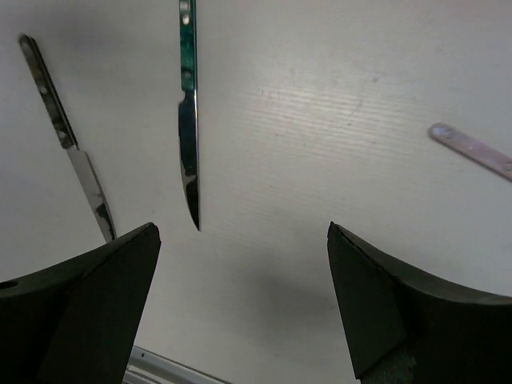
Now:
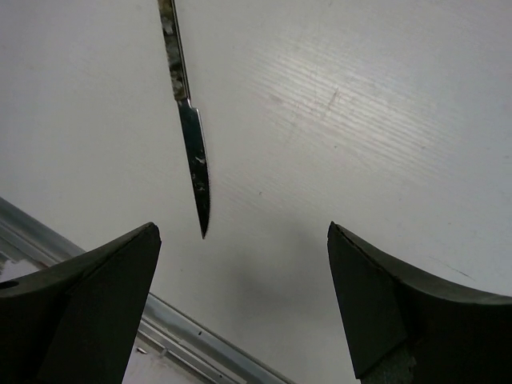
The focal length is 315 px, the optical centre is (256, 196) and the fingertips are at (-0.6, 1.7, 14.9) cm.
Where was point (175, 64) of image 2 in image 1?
[55, 118]
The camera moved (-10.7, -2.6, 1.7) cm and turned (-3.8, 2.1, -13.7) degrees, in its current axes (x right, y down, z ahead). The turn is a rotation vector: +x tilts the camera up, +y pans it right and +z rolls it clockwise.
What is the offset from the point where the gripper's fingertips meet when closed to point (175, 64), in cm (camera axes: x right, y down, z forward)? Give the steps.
Same point in image 1: (55, 118)
Lens distortion: small
Without the rotation = (55, 118) rotated by (3.8, -2.1, 13.7) degrees = (61, 44)
Shift in x = 61 − 175 = -114 px
Pixels from centre = 61 − 256 = -195 px
Depth = (focal length × move right − pixels from centre × move ahead) ÷ shift = (315 × (-10.7) − (-195) × 1.7) ÷ (-114) = (-3370.5 − (-331.5)) ÷ (-114) = -3039 ÷ (-114) = 26.7 cm
Right of the camera ≈ -7.0 cm
Down from the camera ≈ -11.4 cm
Offset = (right, down, depth) − fingertips = (-7.0, -11.4, 26.7) − (-0.6, 1.7, 14.9) = (-6.4, -13.1, 11.8) cm
Would closing now pinch that exact spot? no
